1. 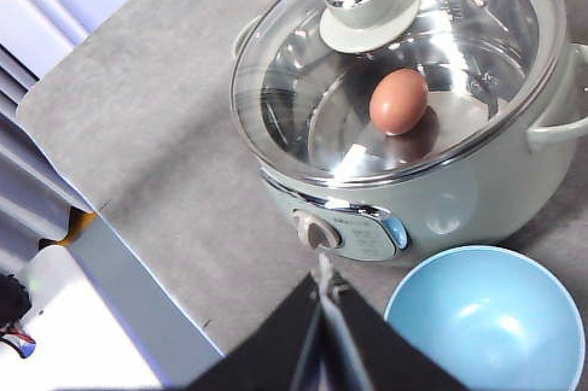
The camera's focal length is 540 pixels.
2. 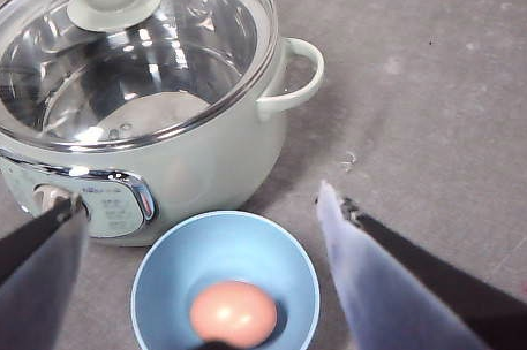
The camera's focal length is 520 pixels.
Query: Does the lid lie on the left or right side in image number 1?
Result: Right
